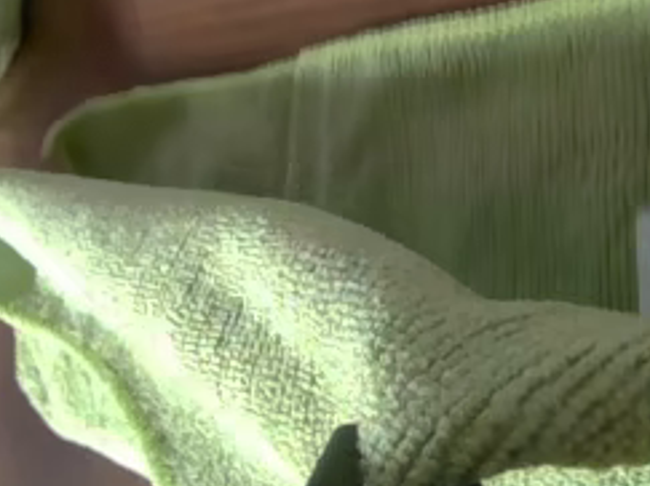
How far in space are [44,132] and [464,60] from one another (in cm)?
27.9

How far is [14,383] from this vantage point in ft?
1.47

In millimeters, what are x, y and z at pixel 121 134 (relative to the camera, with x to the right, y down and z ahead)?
(-69, -38, 300)

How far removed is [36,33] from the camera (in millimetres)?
411

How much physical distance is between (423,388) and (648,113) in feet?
0.25

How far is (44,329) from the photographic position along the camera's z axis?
10.15 inches

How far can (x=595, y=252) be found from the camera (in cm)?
14.3

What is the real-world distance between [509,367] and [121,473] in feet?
0.91

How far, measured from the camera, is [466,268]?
0.557ft

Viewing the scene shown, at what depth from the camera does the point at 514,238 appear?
15.9 centimetres

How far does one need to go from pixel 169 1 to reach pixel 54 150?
0.08 m

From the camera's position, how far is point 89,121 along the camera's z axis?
31.4 cm

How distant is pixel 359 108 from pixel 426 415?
127 mm

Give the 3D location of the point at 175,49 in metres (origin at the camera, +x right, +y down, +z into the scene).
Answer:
(-0.049, -0.065, 0.287)

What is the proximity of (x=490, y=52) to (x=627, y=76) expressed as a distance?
33 mm

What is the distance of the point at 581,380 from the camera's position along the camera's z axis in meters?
0.08

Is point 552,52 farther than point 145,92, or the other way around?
point 145,92

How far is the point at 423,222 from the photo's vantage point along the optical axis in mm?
180

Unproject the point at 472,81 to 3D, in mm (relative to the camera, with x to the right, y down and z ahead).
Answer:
(29, -32, 167)
